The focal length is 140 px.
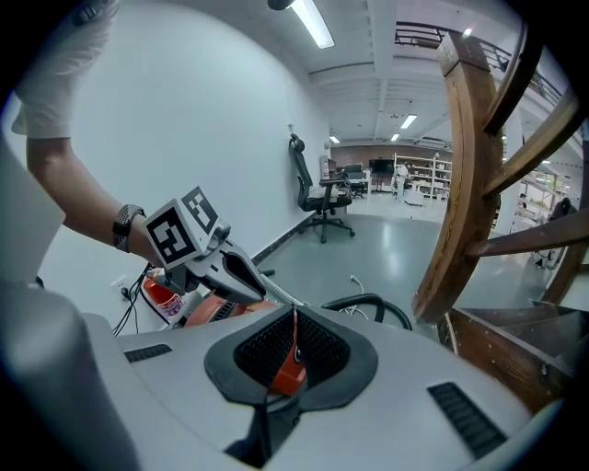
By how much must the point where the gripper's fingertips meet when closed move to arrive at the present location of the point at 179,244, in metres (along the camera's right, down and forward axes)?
(-0.115, -0.045, 0.015)

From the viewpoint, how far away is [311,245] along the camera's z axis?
4.745ft

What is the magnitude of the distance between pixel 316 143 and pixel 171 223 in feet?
8.200

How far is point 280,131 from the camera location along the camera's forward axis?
3.946 feet

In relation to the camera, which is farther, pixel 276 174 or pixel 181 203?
pixel 276 174

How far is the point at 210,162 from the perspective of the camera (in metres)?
0.687

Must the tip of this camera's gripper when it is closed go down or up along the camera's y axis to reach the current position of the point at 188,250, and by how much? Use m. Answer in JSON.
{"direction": "up", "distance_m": 0.038}

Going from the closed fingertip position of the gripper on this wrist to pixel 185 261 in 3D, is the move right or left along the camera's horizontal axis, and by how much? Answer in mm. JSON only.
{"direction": "left", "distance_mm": 114}

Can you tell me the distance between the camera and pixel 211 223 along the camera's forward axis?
0.527 feet

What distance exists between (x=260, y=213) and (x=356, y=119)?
15.060 feet

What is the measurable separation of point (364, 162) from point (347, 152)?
888 mm

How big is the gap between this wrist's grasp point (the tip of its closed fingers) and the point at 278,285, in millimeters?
888

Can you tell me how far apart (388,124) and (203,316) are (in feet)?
19.102

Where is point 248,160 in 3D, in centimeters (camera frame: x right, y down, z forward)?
(-36.2, -56.9, 93.7)

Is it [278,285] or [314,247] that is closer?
[278,285]

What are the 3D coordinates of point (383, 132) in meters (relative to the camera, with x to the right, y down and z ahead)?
(3.283, -3.924, 4.043)

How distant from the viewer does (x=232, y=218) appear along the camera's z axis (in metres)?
0.900

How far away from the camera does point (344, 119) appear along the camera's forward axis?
134.72 inches

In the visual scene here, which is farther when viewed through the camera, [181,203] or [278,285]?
[278,285]

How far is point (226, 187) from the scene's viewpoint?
82.4 cm

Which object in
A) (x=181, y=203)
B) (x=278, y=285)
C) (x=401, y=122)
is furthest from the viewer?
(x=401, y=122)

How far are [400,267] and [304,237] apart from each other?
1025 mm

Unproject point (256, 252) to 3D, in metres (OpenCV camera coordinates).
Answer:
(-0.341, 0.136, 1.157)

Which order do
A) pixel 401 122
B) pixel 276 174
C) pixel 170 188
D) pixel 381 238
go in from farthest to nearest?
pixel 401 122, pixel 381 238, pixel 276 174, pixel 170 188

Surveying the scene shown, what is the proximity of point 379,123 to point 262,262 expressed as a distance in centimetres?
534.2

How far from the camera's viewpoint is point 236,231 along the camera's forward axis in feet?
3.096

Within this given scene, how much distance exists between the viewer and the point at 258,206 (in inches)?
43.76
